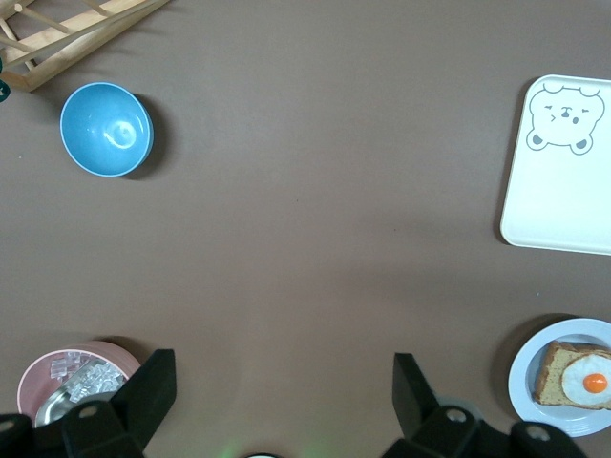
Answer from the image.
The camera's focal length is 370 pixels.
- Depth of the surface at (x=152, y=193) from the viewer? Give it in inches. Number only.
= 23.8
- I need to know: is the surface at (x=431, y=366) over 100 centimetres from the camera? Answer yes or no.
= No.
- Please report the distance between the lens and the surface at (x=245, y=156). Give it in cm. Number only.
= 59.3
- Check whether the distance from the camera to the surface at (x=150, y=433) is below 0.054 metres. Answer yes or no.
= No.
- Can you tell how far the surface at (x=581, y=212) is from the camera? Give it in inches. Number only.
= 23.5
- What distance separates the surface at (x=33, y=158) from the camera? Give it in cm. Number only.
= 59.9
